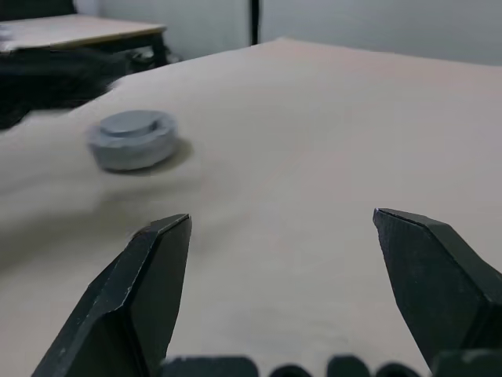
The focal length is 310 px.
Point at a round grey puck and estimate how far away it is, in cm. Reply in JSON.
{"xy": [131, 140], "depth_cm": 28.7}
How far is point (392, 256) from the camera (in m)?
0.090
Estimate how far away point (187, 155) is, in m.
0.319
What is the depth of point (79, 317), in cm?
5.8
